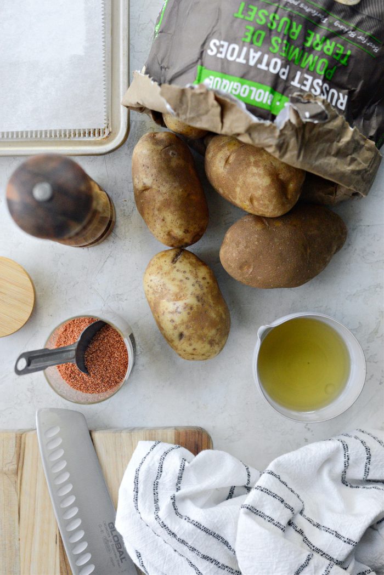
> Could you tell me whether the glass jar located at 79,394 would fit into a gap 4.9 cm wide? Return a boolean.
False
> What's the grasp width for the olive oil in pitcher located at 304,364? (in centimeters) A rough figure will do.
9 cm.
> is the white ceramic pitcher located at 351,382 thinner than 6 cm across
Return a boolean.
False
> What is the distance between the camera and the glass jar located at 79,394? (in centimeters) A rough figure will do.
67 cm.
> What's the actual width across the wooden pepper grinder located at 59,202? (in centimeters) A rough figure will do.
7 cm.
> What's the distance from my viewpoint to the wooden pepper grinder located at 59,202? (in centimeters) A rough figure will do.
60 cm.
